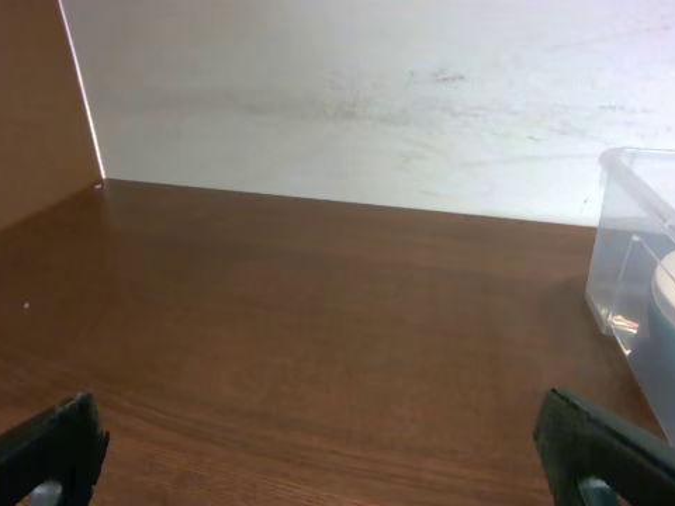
How far does the camera sit from the surface at x=52, y=131? Tell me briefly.
Around 24.6 inches.
is the camera less than 40 inches away from the surface at x=201, y=250
Yes or no?
yes
Tell me the distance from the viewpoint to the surface at x=352, y=85. Tell me briefly.
Looks like 22.6 inches.
Of the two, the surface at x=651, y=63 and the surface at x=279, y=408, which one is farther back? Answer in a sentence.
That would be the surface at x=651, y=63.
